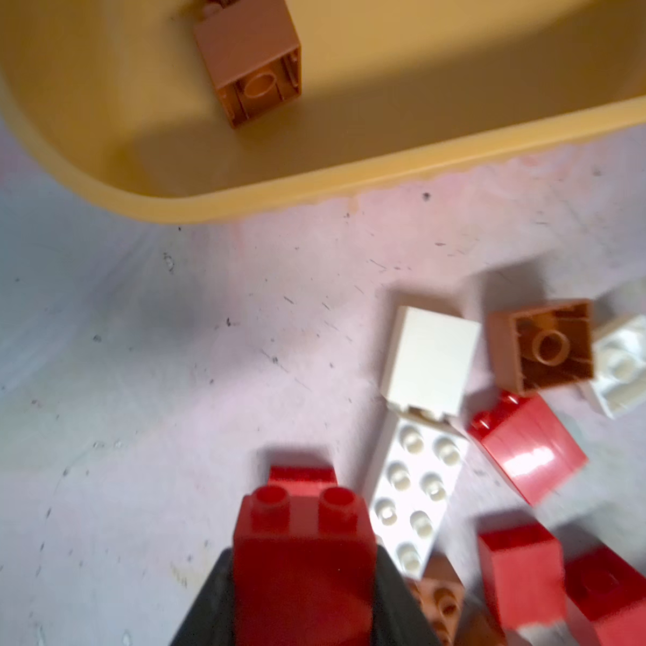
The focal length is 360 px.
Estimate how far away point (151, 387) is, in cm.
16.7
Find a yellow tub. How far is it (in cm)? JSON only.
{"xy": [444, 84], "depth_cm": 14.6}
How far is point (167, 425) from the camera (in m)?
0.17
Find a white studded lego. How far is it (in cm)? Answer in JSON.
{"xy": [634, 373], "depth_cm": 15.8}
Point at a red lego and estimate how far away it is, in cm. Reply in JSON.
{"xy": [620, 611], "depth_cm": 15.4}
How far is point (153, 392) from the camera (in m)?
0.17
